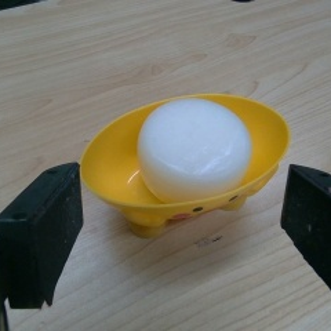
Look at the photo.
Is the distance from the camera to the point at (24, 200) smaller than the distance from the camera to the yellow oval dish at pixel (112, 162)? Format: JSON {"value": true}
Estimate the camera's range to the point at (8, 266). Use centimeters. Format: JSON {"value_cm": 6.6}
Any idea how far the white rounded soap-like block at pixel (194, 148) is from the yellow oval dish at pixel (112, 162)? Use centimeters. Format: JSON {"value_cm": 5.5}
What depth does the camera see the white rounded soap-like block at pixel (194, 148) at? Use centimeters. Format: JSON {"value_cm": 16.2}
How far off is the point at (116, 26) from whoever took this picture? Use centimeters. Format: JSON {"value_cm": 33.8}
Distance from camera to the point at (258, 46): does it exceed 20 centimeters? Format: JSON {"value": true}
